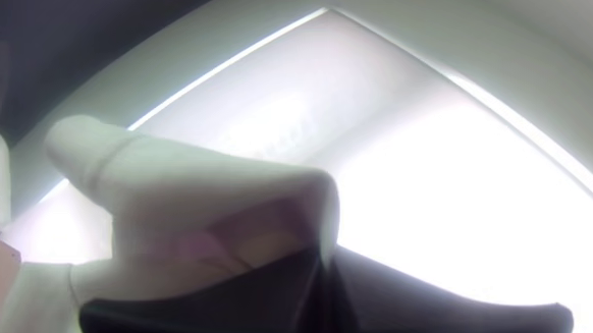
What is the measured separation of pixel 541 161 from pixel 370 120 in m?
0.462

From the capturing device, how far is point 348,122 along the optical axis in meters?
0.913

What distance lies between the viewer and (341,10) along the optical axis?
3.960ft

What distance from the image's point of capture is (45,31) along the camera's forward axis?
1.134 metres

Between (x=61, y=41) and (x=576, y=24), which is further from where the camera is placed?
(x=61, y=41)

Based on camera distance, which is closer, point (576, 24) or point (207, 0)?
point (576, 24)

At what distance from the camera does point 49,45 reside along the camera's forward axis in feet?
3.871

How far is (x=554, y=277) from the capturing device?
0.560 m

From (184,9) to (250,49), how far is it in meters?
0.569

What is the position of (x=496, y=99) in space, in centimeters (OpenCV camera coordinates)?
(54.1, -18.4, 83.0)

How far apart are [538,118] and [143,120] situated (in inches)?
48.31

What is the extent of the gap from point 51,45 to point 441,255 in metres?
1.635

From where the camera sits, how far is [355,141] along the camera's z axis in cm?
87.7

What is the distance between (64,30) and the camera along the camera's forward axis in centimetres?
119.2

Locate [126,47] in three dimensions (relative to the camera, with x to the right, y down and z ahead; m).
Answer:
(-0.802, -0.547, 1.434)

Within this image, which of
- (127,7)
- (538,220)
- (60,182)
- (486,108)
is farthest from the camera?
(127,7)

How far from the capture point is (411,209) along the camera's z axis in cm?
73.9

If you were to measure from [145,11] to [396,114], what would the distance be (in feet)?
4.010

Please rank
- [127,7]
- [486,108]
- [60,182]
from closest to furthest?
[486,108]
[60,182]
[127,7]

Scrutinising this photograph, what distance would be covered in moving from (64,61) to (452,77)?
1.555 meters

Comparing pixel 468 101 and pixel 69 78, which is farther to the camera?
pixel 69 78

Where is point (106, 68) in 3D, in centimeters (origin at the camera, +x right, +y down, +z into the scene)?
(-89.7, -44.8, 142.2)

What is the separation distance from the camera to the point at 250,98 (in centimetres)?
105.6
